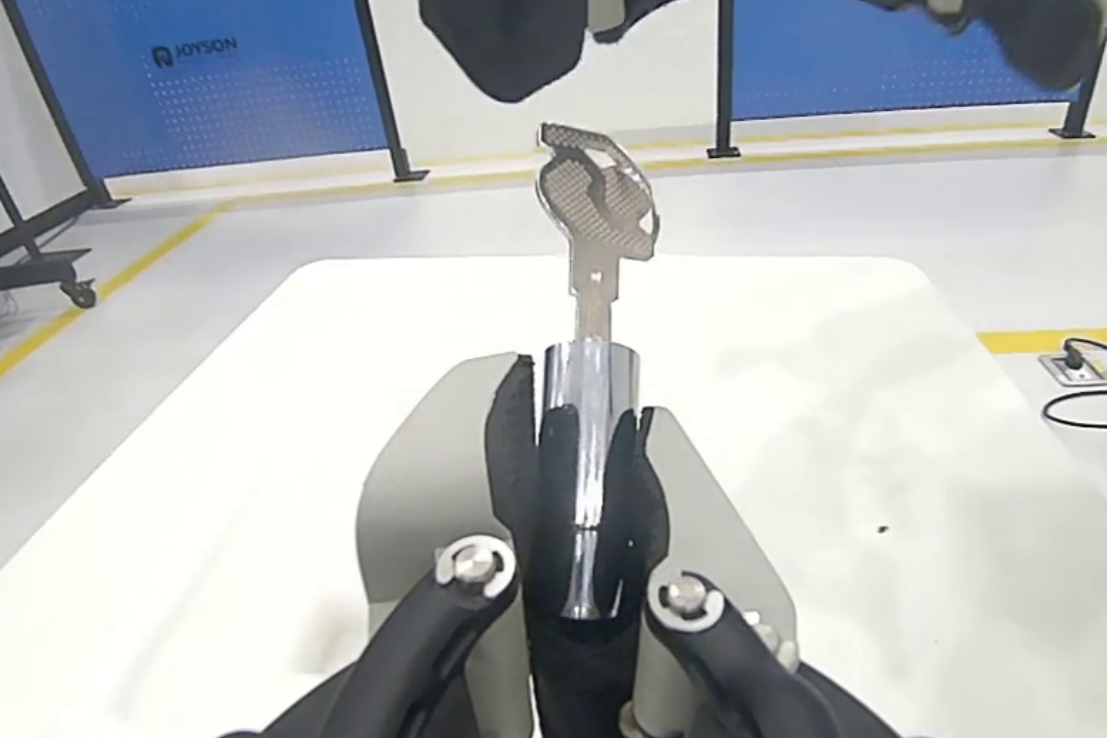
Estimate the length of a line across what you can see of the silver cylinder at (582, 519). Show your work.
True size ≈ 5.3 cm
Endpoints: (578, 619), (592, 340)
Size in pixels = √((592 − 578)² + (619 − 340)²) = 279 px
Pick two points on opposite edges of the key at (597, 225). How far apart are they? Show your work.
True size ≈ 1.9 cm
Endpoints: (566, 234), (654, 210)
Size in pixels = √((654 − 566)² + (234 − 210)²) = 91 px
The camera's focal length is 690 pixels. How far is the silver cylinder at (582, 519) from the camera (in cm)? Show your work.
Depth = focal length × true size / size in pixels = 690 × 5.3 / 279 = 13.1 cm
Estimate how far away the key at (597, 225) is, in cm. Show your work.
Depth = focal length × true size / size in pixels = 690 × 1.9 / 91 = 14.4 cm
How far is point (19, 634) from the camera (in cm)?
31.8
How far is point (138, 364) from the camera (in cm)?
184.0
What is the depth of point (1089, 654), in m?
0.288
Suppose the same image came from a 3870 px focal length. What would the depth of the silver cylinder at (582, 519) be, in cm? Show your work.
Depth = focal length × true size / size in pixels = 3870 × 5.3 / 279 = 73.5 cm
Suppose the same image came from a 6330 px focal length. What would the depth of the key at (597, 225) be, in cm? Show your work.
Depth = focal length × true size / size in pixels = 6330 × 1.9 / 91 = 132.2 cm
